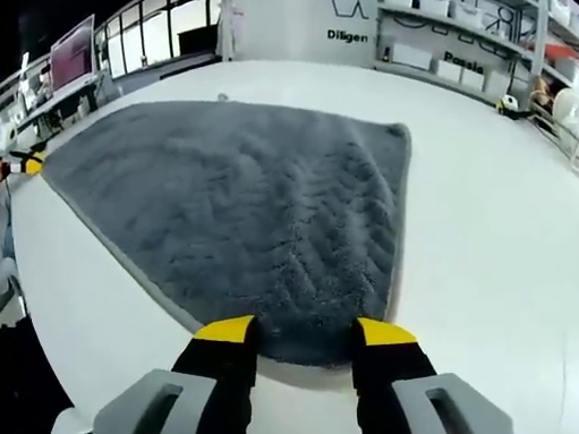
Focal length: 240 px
Operator: Is the surface at x=113, y=221 nearer to the camera than the surface at x=290, y=290, or the other way round?
Robot: the surface at x=290, y=290
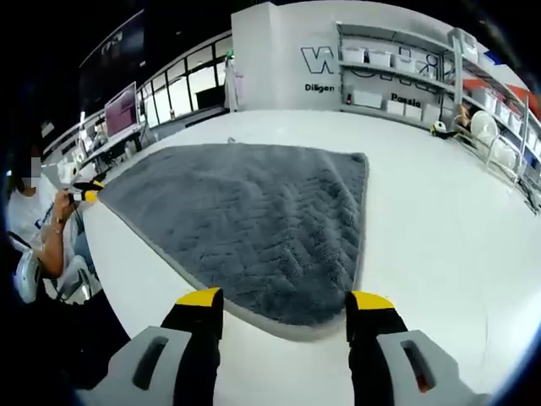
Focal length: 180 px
Operator: Is the surface at x=135, y=206 nearer to the camera than the surface at x=219, y=89, or the other way round?
Robot: the surface at x=135, y=206
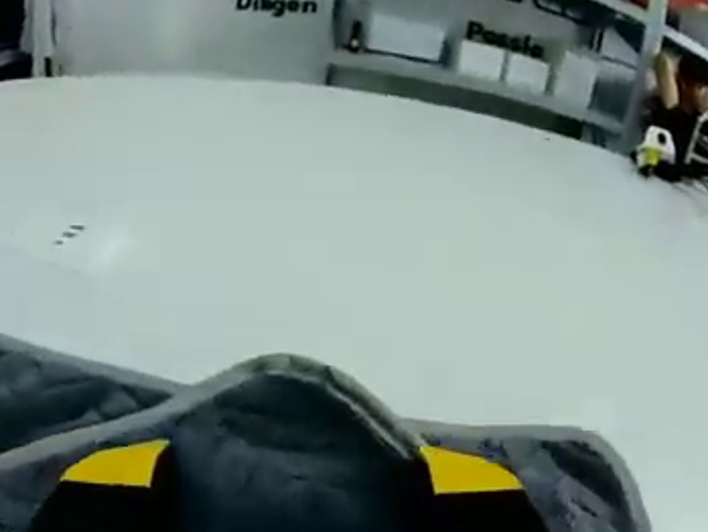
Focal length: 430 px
Operator: Is the surface at x=7, y=195 nearer to the camera than the surface at x=615, y=39, or the other way round?
Robot: the surface at x=7, y=195
